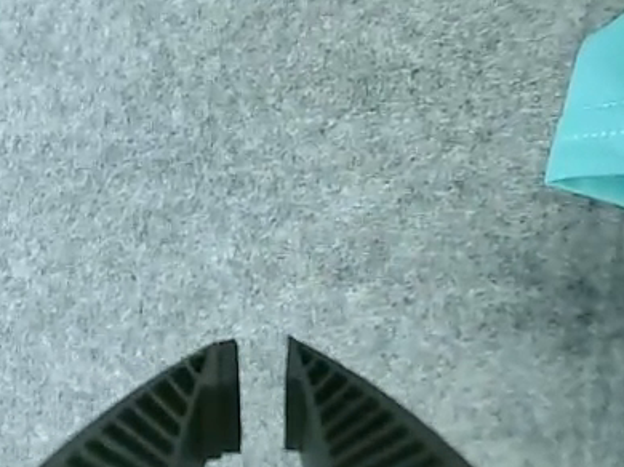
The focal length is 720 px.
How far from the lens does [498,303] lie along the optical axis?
18.6 cm

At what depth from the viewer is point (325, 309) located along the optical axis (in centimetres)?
20.9

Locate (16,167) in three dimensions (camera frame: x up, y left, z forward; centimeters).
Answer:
(2.7, 12.0, 28.9)

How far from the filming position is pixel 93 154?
0.882ft

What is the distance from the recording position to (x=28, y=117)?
292 millimetres

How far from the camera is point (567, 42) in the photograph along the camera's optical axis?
7.55 inches

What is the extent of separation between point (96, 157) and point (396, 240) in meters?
0.126

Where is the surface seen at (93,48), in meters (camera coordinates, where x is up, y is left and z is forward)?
(0.073, 0.086, 0.281)

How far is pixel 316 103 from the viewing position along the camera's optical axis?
226 millimetres

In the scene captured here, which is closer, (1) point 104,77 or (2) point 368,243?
(2) point 368,243

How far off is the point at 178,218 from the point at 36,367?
8.0 centimetres

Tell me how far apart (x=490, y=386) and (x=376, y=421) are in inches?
3.24

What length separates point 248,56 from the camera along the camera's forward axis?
0.242m

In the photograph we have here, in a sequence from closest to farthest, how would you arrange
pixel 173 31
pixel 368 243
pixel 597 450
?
pixel 597 450 → pixel 368 243 → pixel 173 31

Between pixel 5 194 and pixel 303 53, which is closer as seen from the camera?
pixel 303 53

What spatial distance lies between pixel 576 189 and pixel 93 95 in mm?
183

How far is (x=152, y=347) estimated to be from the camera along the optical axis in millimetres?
237

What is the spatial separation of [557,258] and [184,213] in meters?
0.120

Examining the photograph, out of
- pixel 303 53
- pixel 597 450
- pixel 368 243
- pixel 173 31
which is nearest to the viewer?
pixel 597 450

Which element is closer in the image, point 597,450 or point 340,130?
point 597,450

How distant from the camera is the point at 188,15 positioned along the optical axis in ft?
0.852

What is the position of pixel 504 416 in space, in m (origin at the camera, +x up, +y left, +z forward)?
(-0.045, -0.047, 0.180)

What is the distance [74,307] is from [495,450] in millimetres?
154
